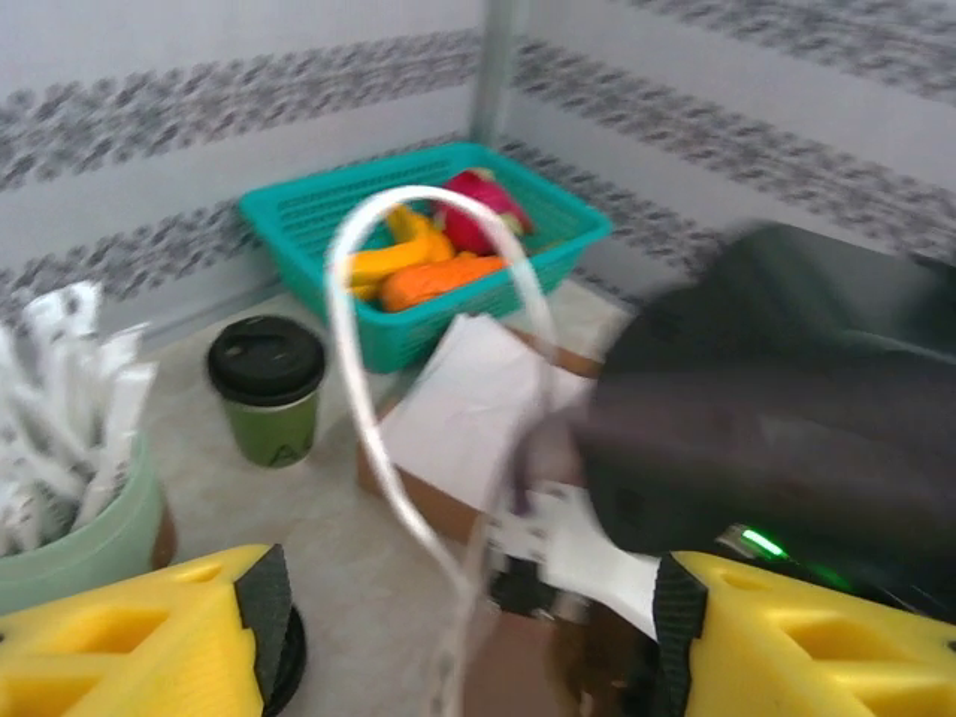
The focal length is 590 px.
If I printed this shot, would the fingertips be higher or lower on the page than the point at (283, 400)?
Lower.

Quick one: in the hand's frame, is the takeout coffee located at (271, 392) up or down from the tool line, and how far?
Down by 12.8 centimetres.

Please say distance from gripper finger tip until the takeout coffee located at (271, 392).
35.1 centimetres.

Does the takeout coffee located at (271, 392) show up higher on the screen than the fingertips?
Yes.

